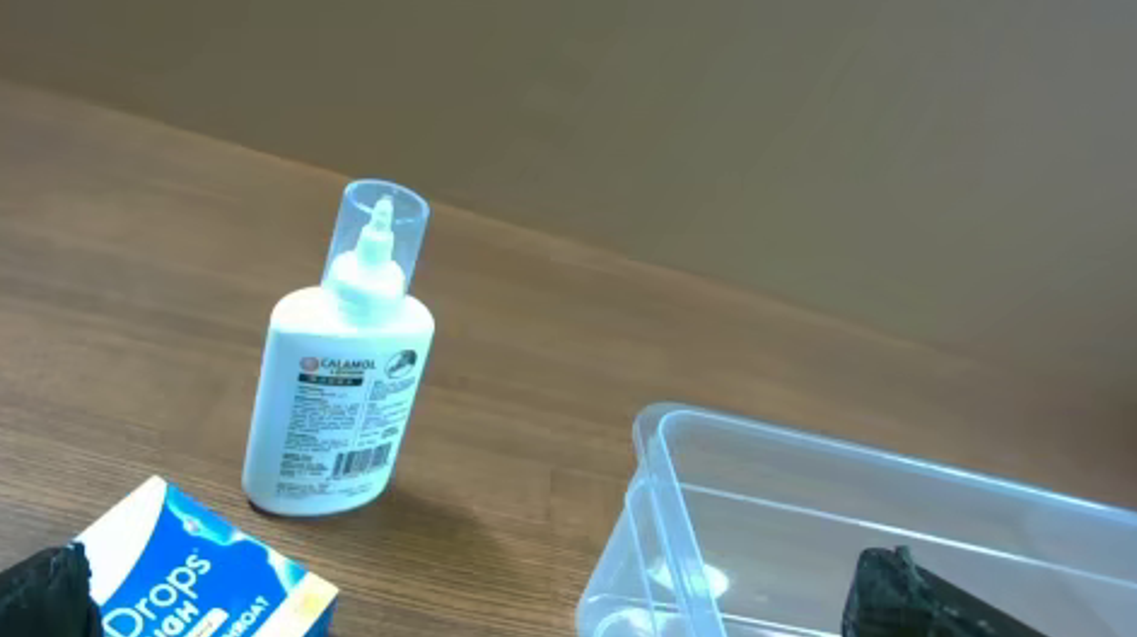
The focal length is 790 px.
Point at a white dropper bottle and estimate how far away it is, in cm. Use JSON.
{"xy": [346, 346], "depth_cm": 27.1}
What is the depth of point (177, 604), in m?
0.23
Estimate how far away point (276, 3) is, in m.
0.55
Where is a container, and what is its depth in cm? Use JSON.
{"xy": [759, 503], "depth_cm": 29.8}
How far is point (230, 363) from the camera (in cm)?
38.3
